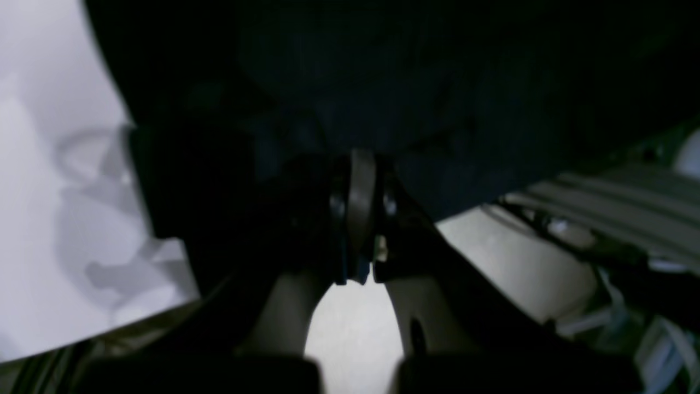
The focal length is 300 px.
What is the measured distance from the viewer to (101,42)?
0.156 meters

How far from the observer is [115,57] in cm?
16.0
